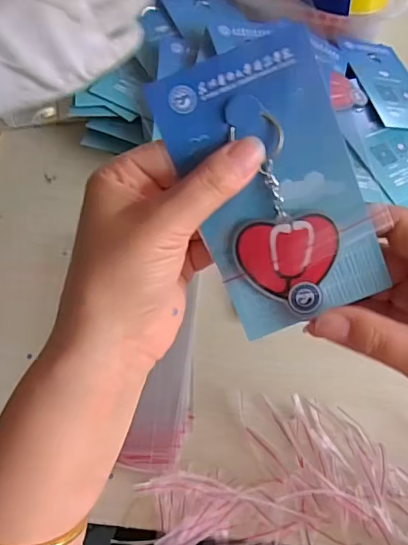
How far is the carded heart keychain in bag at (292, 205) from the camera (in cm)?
25.1
